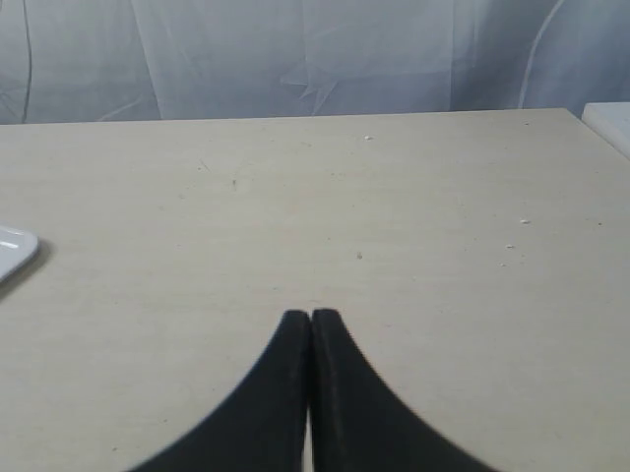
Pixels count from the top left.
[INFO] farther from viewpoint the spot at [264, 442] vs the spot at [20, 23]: The spot at [20, 23].
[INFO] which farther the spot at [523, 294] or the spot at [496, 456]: The spot at [523, 294].
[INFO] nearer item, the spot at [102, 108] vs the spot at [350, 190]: The spot at [350, 190].
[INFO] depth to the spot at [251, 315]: 37.2 cm.
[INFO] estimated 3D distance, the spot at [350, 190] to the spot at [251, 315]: 20.2 cm.
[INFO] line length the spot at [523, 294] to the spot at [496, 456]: 14.3 cm.
